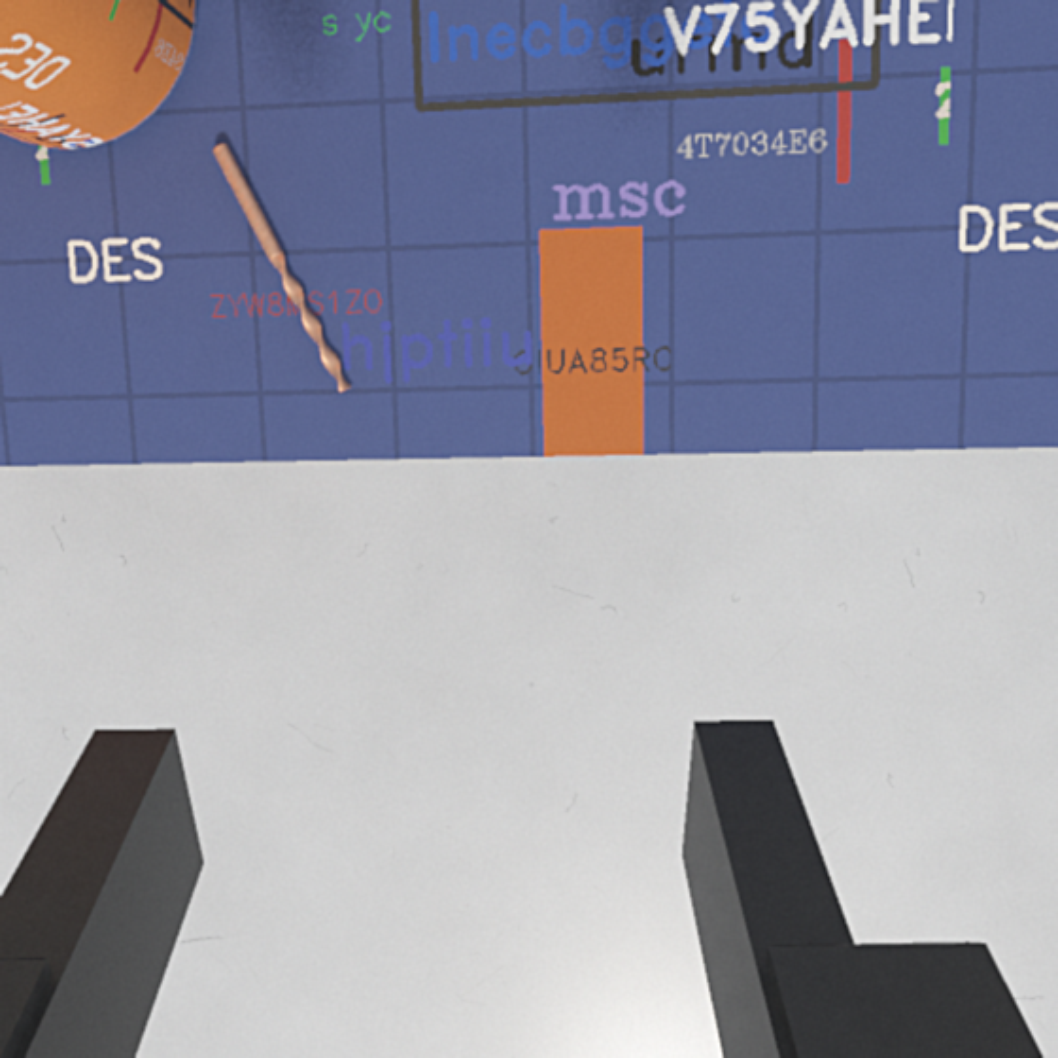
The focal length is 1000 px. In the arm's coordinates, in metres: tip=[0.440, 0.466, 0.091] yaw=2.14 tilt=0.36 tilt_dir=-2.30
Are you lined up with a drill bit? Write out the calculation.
Drill bit: pixel (276, 257)
Going straight down, the gripper lands at: (527, 586)
Error right in the image ≈ -0.061 m
Error up in the image ≈ 0.082 m
Image right, in the arm's axes = (cos(yaw), sin(yaw)) = (cos(2.14), sin(2.14)) = (-0.539, 0.842)
Image up, in the arm's axes = (-sin(yaw), cos(yaw)) = (-0.842, -0.539)
Move = error right * image right + error up * image up = -0.061 * (-0.539, 0.842) + 0.082 * (-0.842, -0.539) = (-0.036, -0.096) m
Goal = tip + move = (0.440, 0.466) + (-0.036, -0.096) = (0.404, 0.370) m
Distance to move = sqrt((-0.036)^2 + (-0.096)^2) = 0.103 m
Lined up (within 0.02 m)? 0.103 >= 0.02, so no
